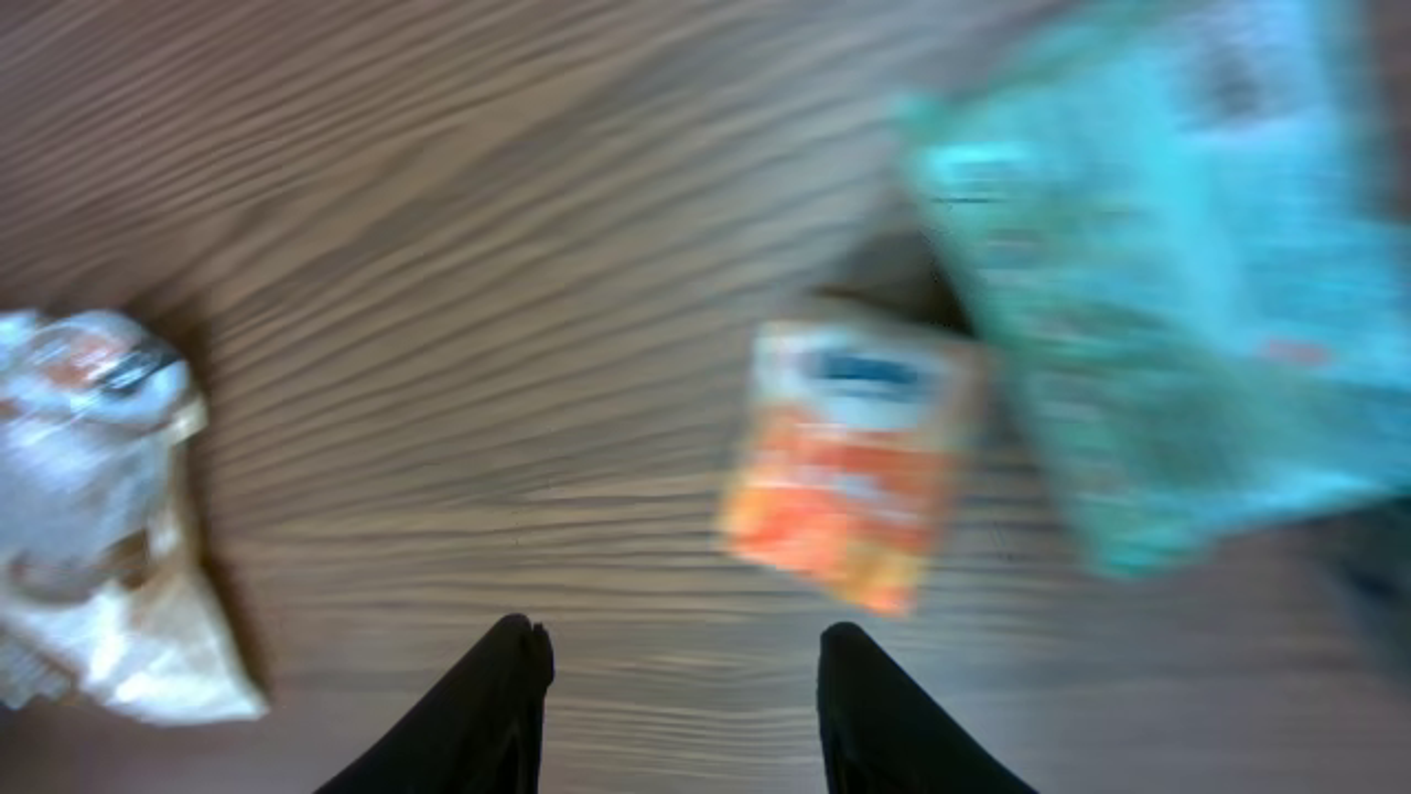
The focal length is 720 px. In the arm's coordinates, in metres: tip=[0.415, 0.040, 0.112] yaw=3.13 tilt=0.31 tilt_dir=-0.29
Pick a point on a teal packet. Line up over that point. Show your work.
Teal packet: pixel (1149, 188)
Going straight down, the gripper lands at: (805, 421)
Error right in the image: about 0.064 m
Error up in the image: about 0.055 m
Image right, in the arm's axes = (cos(yaw), sin(yaw)) = (cos(3.13), sin(3.13)) = (-1.000, 0.012)
Image up, in the arm's axes = (-sin(yaw), cos(yaw)) = (-0.012, -1.000)
Move = error right * image right + error up * image up = 0.064 * (-1.000, 0.012) + 0.055 * (-0.012, -1.000) = (-0.065, -0.054) m
Goal = tip + move = (0.415, 0.040) + (-0.065, -0.054) = (0.350, -0.014) m
Length of the move = sqrt((-0.065)^2 + (-0.054)^2) = 0.085 m
Lined up before the move (within 0.02 m)? 0.085 >= 0.02, so no
